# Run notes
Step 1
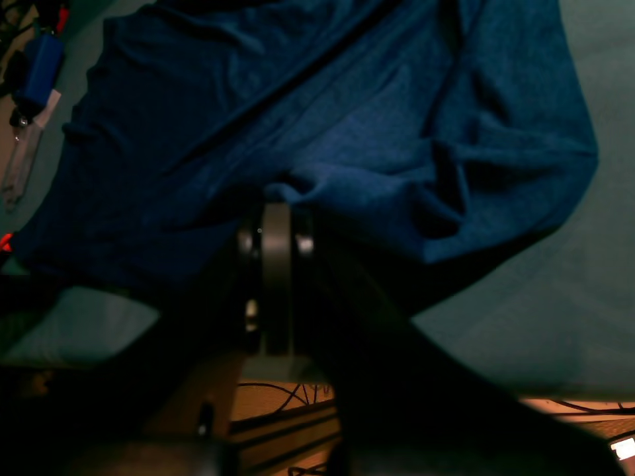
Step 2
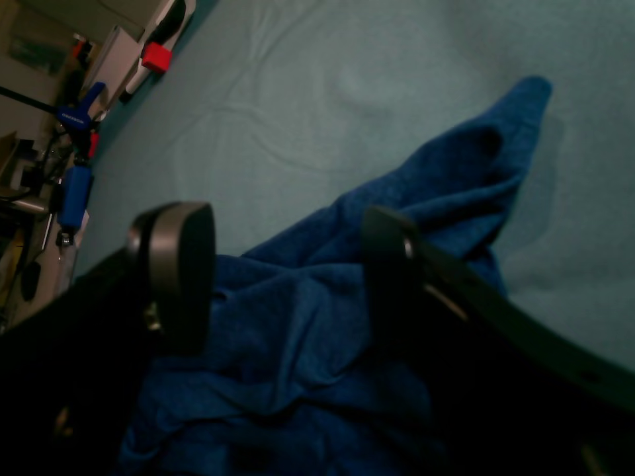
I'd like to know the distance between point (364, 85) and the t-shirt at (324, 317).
about 5.9 inches
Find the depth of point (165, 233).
about 3.0 inches
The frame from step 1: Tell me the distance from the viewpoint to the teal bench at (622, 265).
about 7.3 inches
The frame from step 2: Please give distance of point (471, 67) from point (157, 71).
about 19.6 inches
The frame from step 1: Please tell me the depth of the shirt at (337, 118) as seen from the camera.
about 10.4 inches
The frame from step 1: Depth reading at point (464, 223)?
about 8.2 inches
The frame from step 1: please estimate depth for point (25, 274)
about 18.6 inches
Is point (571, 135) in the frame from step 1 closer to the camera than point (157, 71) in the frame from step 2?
yes
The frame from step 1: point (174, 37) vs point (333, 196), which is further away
point (174, 37)
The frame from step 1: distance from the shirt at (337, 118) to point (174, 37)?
about 12.4 inches
